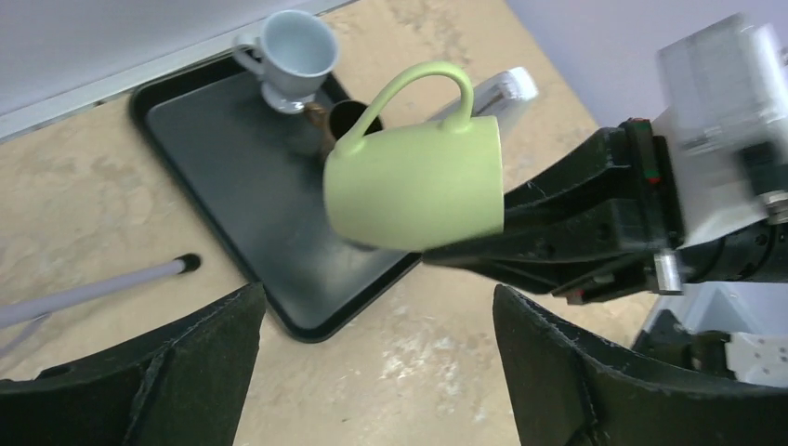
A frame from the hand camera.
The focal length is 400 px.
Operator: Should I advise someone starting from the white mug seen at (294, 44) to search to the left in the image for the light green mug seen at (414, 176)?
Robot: No.
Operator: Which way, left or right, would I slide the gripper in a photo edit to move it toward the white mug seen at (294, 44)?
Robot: Left.
